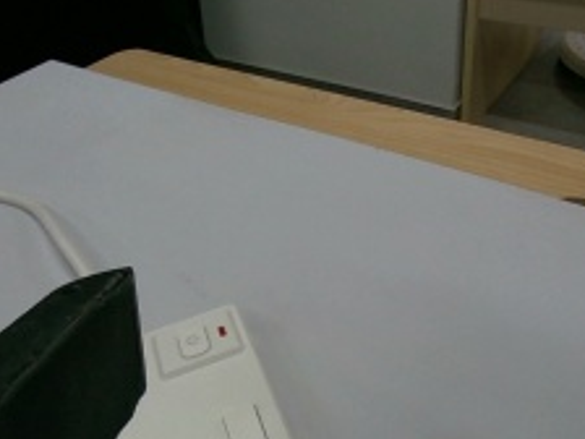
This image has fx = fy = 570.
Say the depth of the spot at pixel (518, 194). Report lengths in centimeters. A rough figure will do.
36
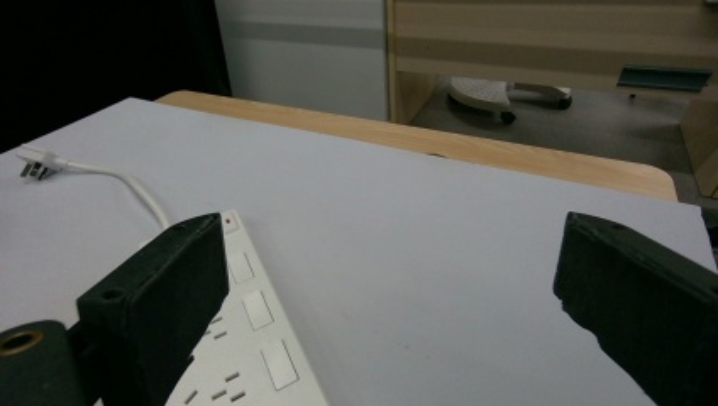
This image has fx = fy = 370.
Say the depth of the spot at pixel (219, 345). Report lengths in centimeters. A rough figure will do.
23
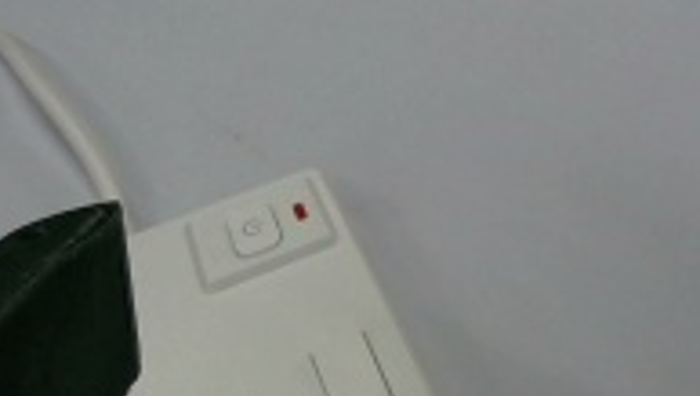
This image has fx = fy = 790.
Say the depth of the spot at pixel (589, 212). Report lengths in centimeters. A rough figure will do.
24
